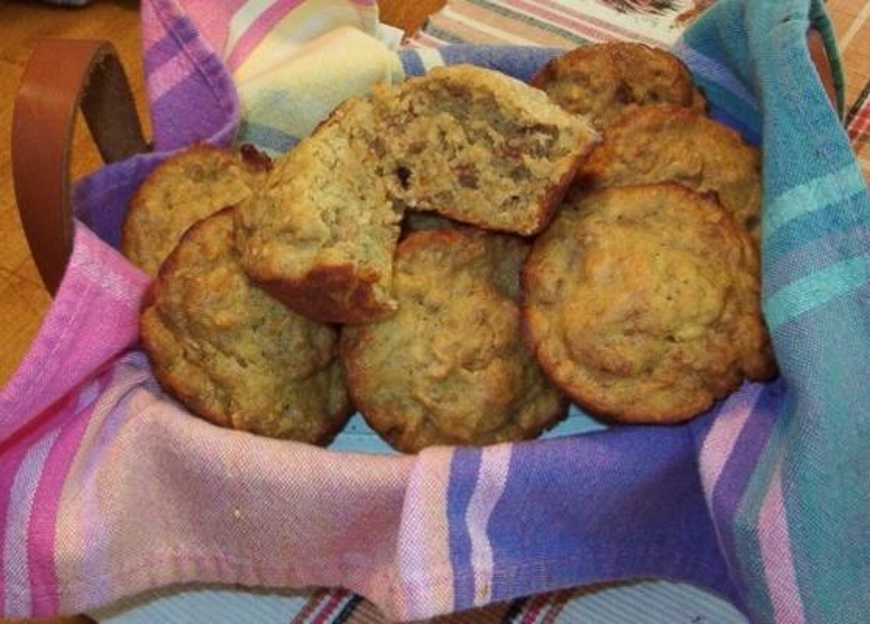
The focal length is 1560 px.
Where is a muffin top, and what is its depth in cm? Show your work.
Pixel: (646, 303)
Edge pixels: (540, 237), (767, 378)
Size in the image = √((767 − 540)² + (378 − 237)²) = 267 px
Real size ≈ 7.7 cm
Distance from the camera = focal length × real size ÷ size in the image = 1560 × 7.7 ÷ 267 = 45.0 cm
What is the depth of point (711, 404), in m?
0.448
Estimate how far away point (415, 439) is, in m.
0.463
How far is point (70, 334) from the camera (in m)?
0.459
